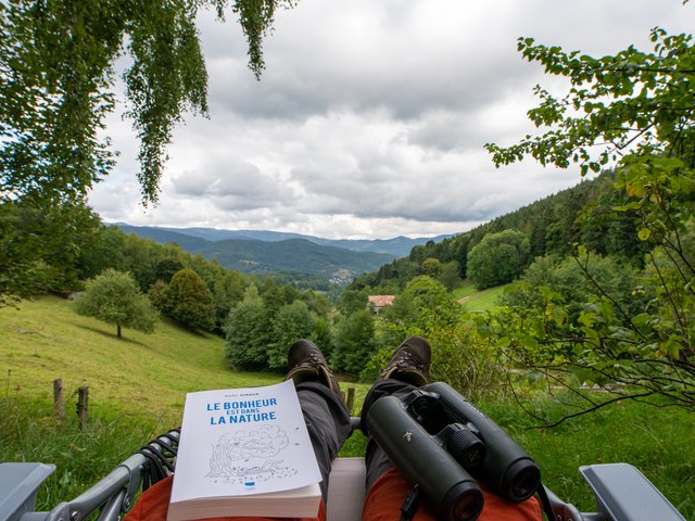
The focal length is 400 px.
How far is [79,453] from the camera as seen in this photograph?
97.3 inches

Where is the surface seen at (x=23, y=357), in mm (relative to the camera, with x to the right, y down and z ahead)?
(-12457, 3750, 15703)

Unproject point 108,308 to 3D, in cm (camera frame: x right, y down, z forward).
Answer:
(-1752, 356, 2971)

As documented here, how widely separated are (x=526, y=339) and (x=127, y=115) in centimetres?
532

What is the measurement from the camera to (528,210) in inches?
2569

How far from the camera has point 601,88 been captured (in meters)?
1.89

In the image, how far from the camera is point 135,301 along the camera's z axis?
30840 mm

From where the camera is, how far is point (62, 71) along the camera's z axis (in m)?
3.17

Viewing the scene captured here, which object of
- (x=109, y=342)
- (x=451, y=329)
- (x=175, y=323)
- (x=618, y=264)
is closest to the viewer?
(x=451, y=329)

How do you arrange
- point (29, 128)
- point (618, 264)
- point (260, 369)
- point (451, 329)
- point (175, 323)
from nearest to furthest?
point (29, 128)
point (451, 329)
point (618, 264)
point (260, 369)
point (175, 323)

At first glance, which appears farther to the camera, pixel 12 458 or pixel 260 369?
pixel 260 369

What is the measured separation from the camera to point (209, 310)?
42780 mm

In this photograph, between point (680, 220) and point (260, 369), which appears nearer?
point (680, 220)

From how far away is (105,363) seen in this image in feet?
64.0

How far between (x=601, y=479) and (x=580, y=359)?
0.98m

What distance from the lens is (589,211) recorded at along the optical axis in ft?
6.45

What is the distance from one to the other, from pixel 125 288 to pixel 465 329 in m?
31.2

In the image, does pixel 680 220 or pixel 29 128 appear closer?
pixel 680 220

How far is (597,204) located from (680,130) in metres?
0.44

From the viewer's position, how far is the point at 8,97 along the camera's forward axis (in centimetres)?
294

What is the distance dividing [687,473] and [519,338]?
1.76 meters

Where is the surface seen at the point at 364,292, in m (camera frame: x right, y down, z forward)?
(2.60, 4.78, 58.88)

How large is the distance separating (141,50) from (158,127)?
85cm
